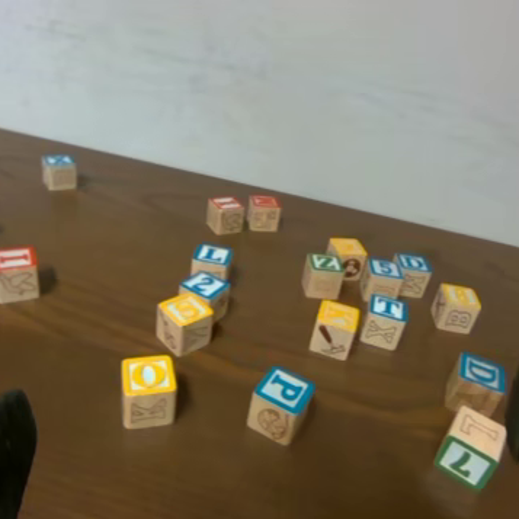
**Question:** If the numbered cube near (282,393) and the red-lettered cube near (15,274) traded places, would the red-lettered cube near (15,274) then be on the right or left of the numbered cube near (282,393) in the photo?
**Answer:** right

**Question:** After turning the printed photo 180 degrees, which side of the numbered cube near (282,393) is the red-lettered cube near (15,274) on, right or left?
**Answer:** right

